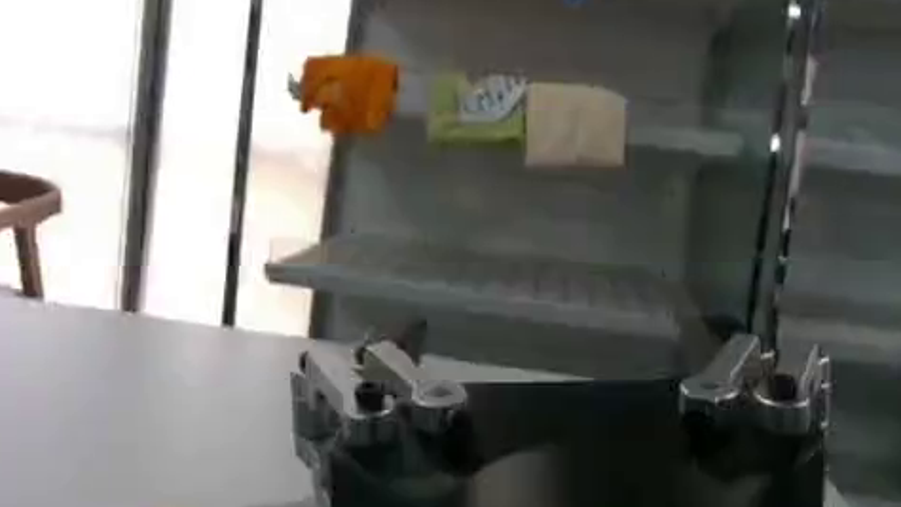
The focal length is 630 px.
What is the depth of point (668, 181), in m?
1.557
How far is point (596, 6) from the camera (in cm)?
155.9
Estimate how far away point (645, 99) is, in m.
1.557
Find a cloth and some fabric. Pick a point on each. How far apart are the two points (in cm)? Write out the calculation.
Cloth: at (577, 112), depth ≈ 119.7 cm
Fabric: at (450, 130), depth ≈ 119.4 cm
Gap across the image ≈ 24.3 cm
Depth gap = 119.7 − 119.4 = 0.3 cm
Distance = √(gap across the image² + depth gap²) = √(24.3² + 0.3²) = 24.3 cm
